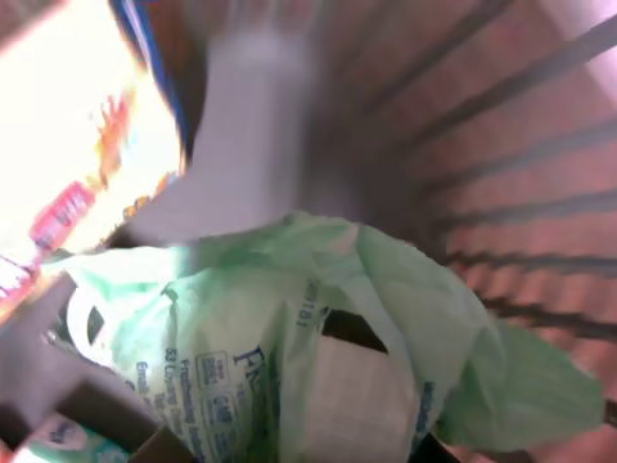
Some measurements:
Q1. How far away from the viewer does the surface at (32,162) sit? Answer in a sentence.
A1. From the lens, the surface at (32,162) is about 18.0 centimetres away.

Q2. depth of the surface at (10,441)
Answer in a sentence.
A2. The surface at (10,441) sits 24.6 centimetres from the camera.

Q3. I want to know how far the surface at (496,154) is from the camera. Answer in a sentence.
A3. The surface at (496,154) appears at a camera distance of 23.2 centimetres.

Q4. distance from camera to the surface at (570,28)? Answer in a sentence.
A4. From the viewpoint of this photo, the surface at (570,28) is 16.5 centimetres away.

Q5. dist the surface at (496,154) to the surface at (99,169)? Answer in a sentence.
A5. The distance from the surface at (496,154) to the surface at (99,169) is 21.3 centimetres.

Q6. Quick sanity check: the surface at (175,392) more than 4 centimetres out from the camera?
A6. yes

